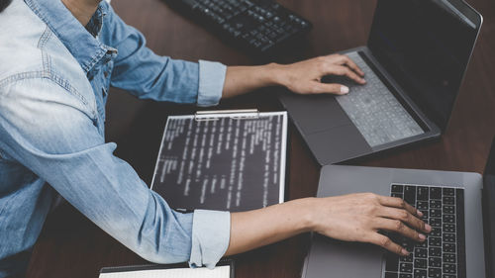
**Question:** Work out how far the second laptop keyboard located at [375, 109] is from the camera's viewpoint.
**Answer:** About 134 centimetres.

